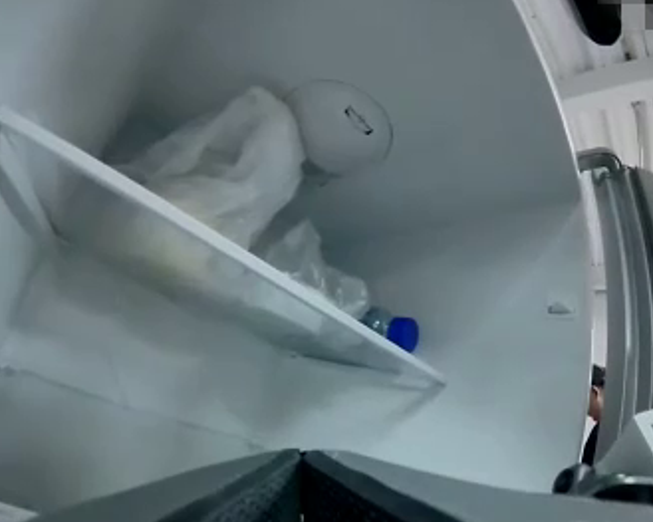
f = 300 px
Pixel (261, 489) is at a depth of 3 inches.
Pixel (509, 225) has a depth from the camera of 14 inches.
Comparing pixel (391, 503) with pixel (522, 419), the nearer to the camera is pixel (391, 503).
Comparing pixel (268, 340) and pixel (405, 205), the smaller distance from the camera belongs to pixel (405, 205).
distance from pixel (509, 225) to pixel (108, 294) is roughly 20 inches
